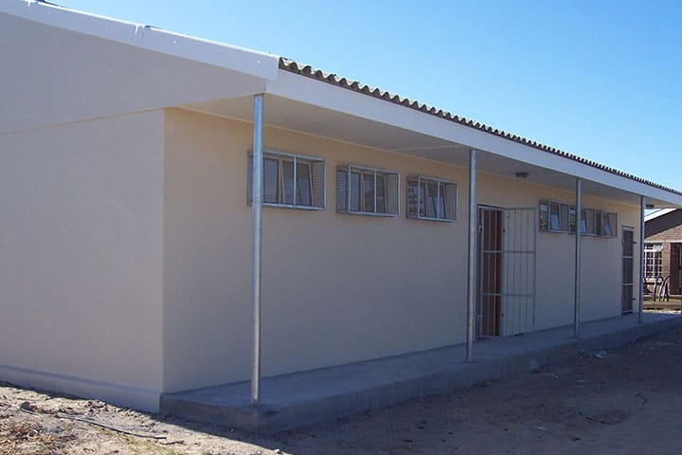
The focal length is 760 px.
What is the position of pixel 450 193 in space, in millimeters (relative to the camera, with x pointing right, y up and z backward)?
(1616, 497, -11188)

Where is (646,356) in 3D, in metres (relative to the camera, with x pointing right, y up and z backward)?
(4.93, -2.09, -12.22)

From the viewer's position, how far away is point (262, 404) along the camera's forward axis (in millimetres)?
6512

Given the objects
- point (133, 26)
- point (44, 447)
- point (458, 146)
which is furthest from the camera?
point (458, 146)

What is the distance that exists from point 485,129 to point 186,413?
194 inches

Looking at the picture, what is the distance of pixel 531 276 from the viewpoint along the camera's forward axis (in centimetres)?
1336

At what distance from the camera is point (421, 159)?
10.4 metres

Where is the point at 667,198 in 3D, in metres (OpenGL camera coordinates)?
(6.97, 0.62, -16.17)

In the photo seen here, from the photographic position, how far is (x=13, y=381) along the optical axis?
8.48 metres

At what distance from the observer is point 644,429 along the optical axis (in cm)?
688

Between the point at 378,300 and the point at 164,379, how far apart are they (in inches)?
134

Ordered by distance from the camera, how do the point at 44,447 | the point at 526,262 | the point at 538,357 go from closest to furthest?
the point at 44,447
the point at 538,357
the point at 526,262

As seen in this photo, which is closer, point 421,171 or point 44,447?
point 44,447

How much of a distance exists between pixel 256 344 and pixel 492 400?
3200 millimetres

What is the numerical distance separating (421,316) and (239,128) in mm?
4122

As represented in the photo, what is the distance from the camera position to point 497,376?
9531 millimetres

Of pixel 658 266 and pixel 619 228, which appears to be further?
pixel 658 266

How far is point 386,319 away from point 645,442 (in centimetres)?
396

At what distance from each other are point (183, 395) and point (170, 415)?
0.23 m

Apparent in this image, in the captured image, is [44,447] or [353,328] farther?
[353,328]

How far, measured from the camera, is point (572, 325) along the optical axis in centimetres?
1472

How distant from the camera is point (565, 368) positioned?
35.0ft

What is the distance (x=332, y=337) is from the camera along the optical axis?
8844 millimetres
